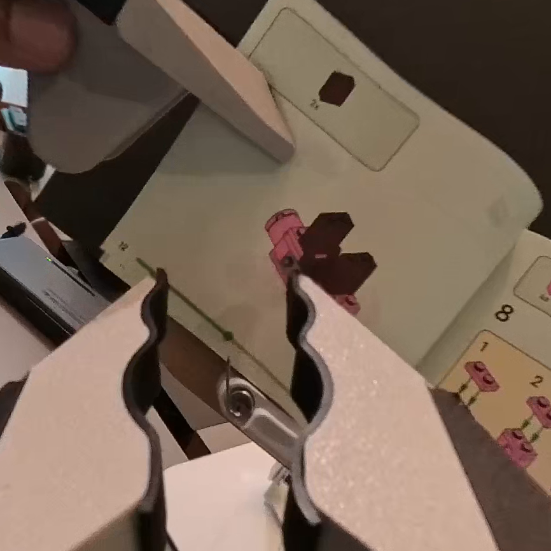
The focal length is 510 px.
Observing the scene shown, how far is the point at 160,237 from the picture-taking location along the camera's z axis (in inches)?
7.00

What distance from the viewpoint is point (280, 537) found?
0.315 m

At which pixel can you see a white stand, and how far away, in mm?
(214, 506), 310 mm

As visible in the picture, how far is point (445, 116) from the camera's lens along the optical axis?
16.3 cm

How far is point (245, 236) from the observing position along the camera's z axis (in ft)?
0.564

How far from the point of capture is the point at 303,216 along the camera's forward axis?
6.57 inches

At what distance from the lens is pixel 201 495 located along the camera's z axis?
0.313 meters

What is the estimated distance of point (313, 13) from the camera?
16.1 centimetres

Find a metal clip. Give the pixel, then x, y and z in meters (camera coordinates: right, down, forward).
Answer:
[253,407], at (-0.009, 0.049, 0.183)

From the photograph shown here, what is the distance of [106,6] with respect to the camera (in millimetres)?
127
